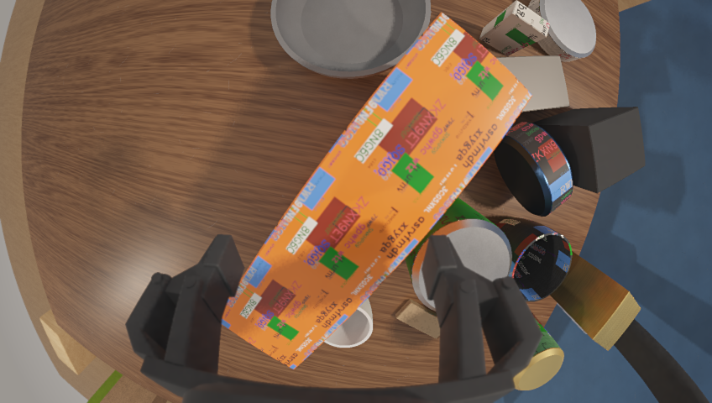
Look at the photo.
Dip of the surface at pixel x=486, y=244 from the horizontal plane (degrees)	0
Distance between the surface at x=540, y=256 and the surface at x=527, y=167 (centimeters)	12.3
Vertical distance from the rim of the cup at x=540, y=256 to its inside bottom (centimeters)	6.8
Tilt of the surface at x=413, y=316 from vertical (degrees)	90
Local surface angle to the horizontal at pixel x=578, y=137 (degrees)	90
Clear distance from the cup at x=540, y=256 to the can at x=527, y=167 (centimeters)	0.7
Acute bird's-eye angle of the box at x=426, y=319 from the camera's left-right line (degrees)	34
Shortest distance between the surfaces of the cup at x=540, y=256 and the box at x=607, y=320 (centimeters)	1.4
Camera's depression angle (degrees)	76
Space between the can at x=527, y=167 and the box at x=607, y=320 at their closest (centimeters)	6.4
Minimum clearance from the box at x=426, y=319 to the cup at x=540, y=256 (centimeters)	9.0
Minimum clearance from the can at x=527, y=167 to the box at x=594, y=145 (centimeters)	0.7
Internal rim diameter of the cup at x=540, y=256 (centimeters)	6.6
